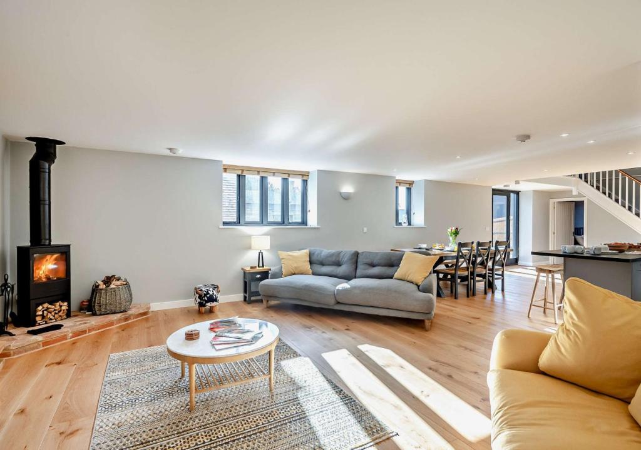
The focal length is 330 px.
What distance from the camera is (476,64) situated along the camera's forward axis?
217 centimetres

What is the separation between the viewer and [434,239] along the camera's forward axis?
7.83 m

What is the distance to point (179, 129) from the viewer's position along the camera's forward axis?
3.60 meters

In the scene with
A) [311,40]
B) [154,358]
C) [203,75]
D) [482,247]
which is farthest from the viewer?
[482,247]

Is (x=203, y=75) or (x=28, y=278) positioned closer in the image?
(x=203, y=75)

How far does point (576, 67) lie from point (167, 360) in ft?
13.1

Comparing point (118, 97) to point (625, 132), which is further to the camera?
point (625, 132)

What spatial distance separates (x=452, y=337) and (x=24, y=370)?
4.14 meters

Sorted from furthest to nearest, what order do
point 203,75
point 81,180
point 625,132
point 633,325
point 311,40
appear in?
point 81,180 → point 625,132 → point 203,75 → point 311,40 → point 633,325

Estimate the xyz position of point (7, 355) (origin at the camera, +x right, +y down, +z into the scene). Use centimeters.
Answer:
(-297, 124, 312)

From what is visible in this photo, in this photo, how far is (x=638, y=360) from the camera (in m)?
1.47

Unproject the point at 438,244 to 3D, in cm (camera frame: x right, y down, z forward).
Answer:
(254, 42, 707)

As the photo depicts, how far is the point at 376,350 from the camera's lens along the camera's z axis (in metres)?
3.24

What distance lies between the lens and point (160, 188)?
4.91 m

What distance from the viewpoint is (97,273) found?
14.8ft

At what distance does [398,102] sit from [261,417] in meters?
2.65

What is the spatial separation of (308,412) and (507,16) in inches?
102

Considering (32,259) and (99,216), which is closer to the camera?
(32,259)

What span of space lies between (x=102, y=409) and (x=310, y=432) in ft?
4.80

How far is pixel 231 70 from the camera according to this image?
2252 mm

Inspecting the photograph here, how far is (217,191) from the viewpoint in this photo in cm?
532

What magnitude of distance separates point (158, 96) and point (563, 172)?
7.21 meters

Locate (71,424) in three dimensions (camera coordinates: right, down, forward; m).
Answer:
(-1.59, 1.28, 2.10)
